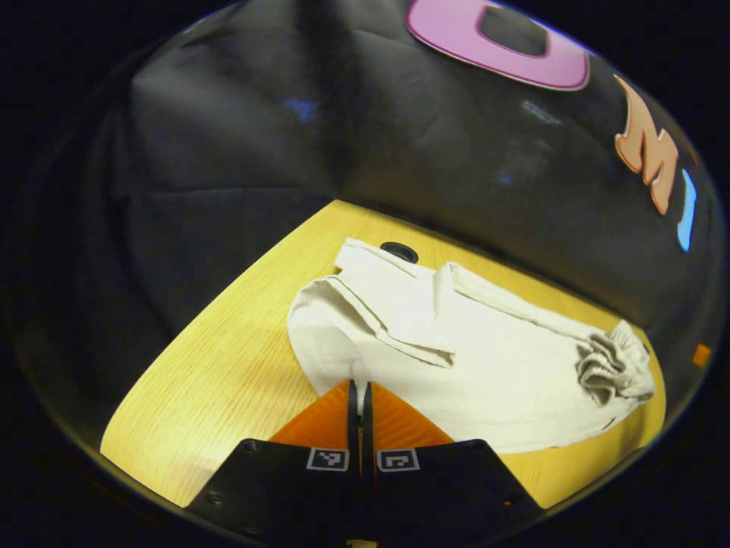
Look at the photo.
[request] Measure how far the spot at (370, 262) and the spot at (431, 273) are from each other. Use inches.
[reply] Just about 2.9 inches.
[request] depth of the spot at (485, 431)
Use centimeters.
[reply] Roughly 14.0 centimeters from the viewpoint.
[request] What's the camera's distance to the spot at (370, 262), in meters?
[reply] Somewhere near 0.265 meters.
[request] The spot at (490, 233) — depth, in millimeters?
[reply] About 368 millimeters from the camera.
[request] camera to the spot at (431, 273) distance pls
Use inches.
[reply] Roughly 10.9 inches from the viewpoint.
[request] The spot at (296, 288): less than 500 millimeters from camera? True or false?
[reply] true
